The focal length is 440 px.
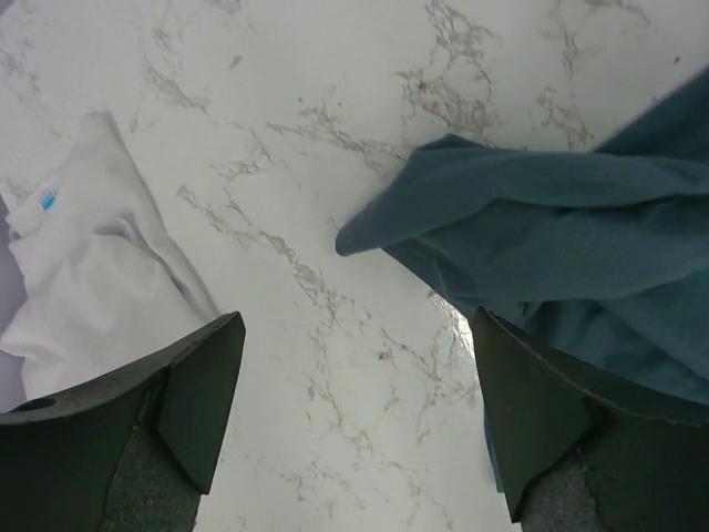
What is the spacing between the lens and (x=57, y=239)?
0.395 meters

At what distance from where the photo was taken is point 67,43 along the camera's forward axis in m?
0.375

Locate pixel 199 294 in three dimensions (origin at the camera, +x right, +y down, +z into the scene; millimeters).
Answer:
(-134, 22, 361)

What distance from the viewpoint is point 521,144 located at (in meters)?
0.276

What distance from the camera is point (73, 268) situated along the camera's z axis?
1.209ft

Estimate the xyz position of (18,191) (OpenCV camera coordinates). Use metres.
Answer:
(-0.334, -0.074, 0.419)

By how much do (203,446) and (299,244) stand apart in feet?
0.760

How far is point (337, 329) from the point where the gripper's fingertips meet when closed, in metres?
0.189

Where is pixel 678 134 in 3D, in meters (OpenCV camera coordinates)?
(0.179, -0.075, 0.241)

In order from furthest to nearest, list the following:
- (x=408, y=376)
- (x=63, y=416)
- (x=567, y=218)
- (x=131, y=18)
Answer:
(x=131, y=18), (x=408, y=376), (x=567, y=218), (x=63, y=416)

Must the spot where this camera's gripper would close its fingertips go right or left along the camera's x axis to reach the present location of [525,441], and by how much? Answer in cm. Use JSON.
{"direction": "right", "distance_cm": 4.0}

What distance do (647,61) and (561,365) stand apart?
24.2 centimetres

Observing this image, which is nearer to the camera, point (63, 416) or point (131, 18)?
point (63, 416)

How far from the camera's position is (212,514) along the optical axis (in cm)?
40.3

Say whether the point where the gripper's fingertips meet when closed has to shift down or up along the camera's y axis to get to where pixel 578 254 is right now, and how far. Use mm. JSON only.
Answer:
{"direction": "up", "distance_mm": 26}

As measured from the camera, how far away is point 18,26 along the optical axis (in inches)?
15.28

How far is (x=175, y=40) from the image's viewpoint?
0.342 meters

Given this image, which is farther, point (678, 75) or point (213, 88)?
point (213, 88)

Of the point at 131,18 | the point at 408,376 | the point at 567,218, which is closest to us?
the point at 567,218

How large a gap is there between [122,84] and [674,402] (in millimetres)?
425

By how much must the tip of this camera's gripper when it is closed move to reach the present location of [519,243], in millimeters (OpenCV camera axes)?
(90, -32, 92)

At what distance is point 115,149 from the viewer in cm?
36.7

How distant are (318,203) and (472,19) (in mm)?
159

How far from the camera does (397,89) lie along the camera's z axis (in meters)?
0.295

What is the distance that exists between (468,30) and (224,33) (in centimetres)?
18.2

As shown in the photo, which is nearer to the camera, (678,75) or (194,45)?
(678,75)

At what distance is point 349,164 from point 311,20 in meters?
0.105
